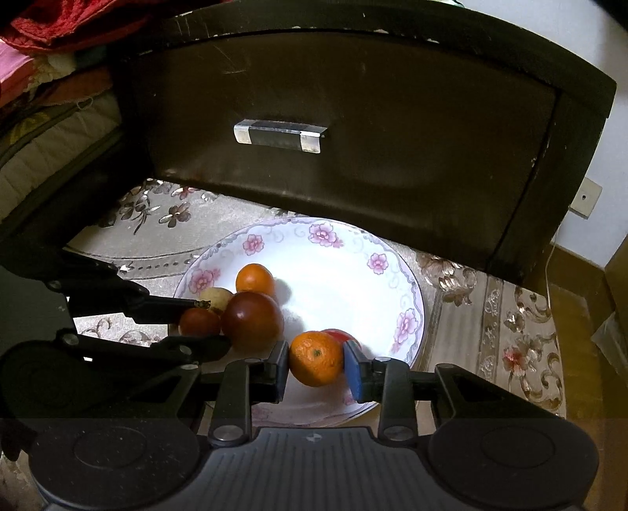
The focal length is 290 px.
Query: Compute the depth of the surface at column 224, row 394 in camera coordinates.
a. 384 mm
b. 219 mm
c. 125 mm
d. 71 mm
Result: d. 71 mm
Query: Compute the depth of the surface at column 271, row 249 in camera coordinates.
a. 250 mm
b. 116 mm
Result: a. 250 mm
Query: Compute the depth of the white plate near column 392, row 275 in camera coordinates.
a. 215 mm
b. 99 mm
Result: a. 215 mm
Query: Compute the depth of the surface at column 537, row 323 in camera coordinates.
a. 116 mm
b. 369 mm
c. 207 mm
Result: c. 207 mm
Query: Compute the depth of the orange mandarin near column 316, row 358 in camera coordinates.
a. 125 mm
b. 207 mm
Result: a. 125 mm
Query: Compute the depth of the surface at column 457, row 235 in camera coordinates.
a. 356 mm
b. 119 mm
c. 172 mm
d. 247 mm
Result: d. 247 mm
